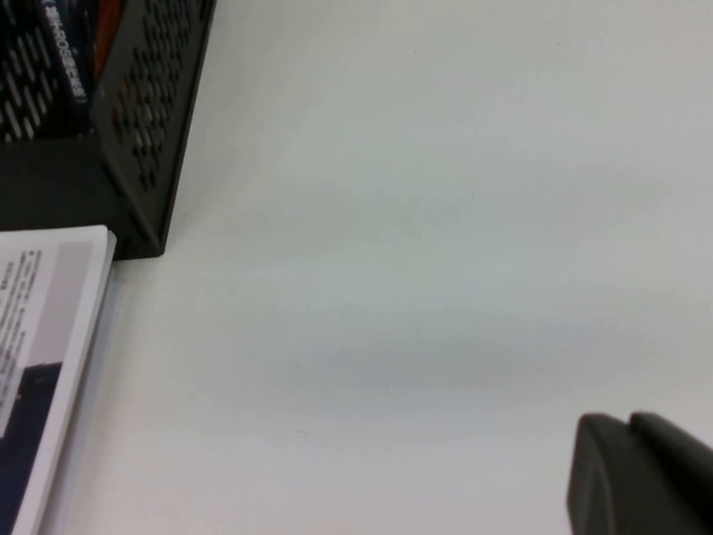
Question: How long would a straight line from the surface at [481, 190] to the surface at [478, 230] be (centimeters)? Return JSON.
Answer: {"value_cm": 3.0}

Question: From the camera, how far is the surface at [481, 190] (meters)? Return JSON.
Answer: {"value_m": 0.396}

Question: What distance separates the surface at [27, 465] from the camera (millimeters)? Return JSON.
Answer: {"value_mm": 298}

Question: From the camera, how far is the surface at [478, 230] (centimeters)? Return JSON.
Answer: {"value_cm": 38.0}

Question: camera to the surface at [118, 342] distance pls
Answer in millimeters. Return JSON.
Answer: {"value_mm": 353}

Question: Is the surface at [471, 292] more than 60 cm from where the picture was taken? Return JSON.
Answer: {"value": false}

